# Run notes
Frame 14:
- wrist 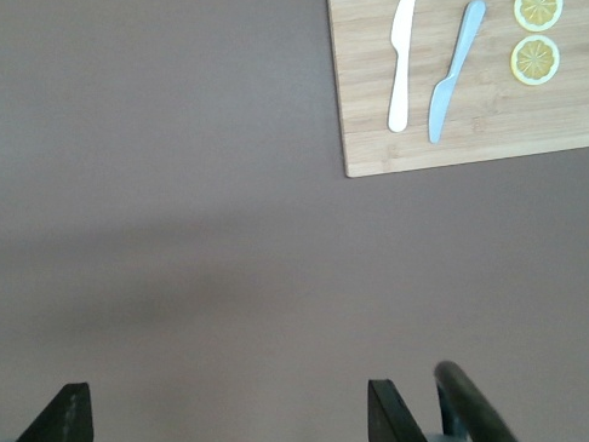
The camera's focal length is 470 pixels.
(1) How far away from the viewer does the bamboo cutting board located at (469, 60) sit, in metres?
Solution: about 0.579 meters
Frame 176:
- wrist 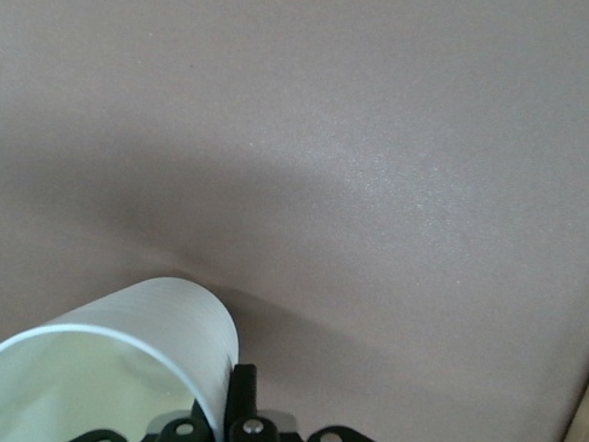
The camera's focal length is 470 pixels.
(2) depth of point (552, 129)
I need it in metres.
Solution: about 0.205 meters
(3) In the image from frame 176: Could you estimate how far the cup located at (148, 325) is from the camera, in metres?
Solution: about 0.125 meters
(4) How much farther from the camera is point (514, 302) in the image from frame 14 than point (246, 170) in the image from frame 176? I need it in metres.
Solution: 0.443 meters
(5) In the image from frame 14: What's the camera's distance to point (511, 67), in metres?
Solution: about 0.586 meters
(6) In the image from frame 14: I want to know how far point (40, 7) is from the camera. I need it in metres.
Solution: about 0.538 meters
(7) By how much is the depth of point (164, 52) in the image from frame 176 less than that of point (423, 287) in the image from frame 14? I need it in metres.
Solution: 0.435 meters
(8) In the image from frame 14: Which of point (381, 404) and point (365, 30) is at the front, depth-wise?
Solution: point (381, 404)
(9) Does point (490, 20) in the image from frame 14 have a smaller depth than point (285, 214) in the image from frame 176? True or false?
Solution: false
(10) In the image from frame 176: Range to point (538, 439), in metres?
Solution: about 0.215 meters
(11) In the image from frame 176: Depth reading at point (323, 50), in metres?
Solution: about 0.199 meters
